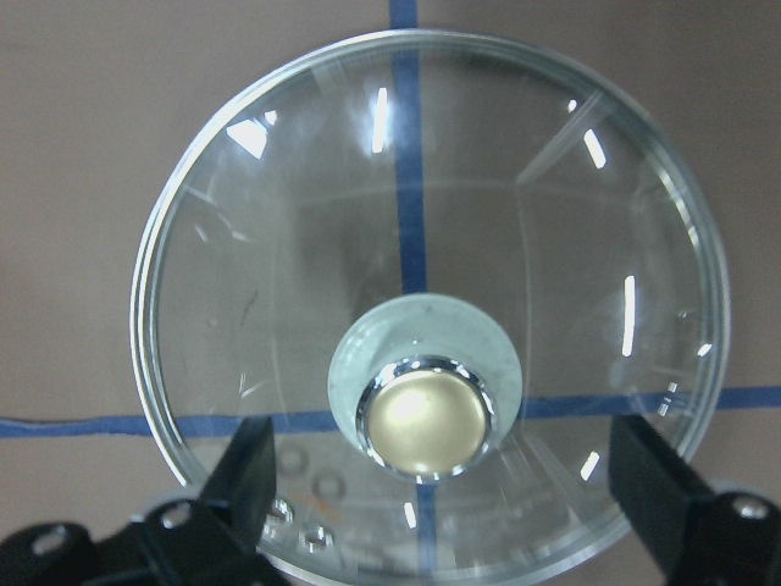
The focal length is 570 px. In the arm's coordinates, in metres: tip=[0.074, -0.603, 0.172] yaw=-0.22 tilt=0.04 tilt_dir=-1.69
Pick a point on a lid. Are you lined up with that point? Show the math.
Lid: pixel (421, 219)
Spot straight below the gripper: (437, 394)
Gap right in the image ≈ -0.003 m
Gap up in the image ≈ 0.047 m
Image right, in the arm's axes = (cos(yaw), sin(yaw)) = (cos(-0.22), sin(-0.22)) = (0.976, -0.218)
Image up, in the arm's axes = (-sin(yaw), cos(yaw)) = (0.218, 0.976)
Move = gap right × image right + gap up × image up = -0.003 × (0.976, -0.218) + 0.047 × (0.218, 0.976) = (0.007, 0.047) m
Target = tip + move = (0.074, -0.603) + (0.007, 0.047) = (0.081, -0.556) m
Distance to move = √(0.007² + 0.047²) = 0.048 m
Lined up (within 0.02 m)? 0.048 ≥ 0.02, so no
